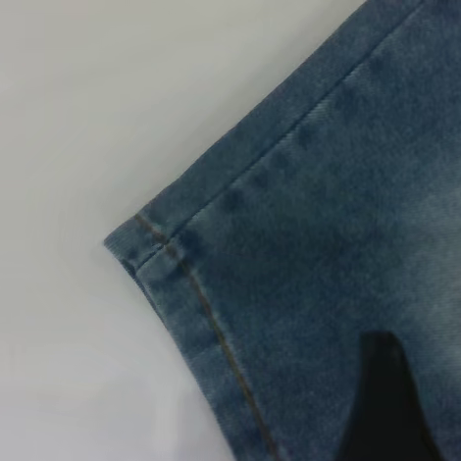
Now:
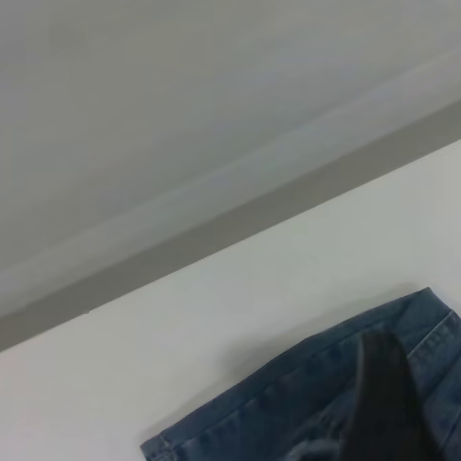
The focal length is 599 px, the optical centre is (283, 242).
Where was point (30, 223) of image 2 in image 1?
out of view
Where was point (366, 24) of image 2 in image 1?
out of view
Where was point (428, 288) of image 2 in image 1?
out of view
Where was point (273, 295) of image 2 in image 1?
out of view
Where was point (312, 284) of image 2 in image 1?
out of view
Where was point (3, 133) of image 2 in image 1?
out of view
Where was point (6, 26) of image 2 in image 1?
out of view
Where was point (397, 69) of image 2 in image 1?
out of view
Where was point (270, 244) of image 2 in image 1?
out of view
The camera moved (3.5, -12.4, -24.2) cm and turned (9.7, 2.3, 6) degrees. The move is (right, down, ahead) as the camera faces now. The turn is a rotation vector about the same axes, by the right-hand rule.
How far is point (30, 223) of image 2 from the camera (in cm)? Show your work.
In image 1: out of view, so can't triangulate
Depth by eye ≈ 44.7 cm
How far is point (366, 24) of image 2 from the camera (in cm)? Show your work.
In image 1: out of view, so can't triangulate
Depth by eye ≈ 44.6 cm
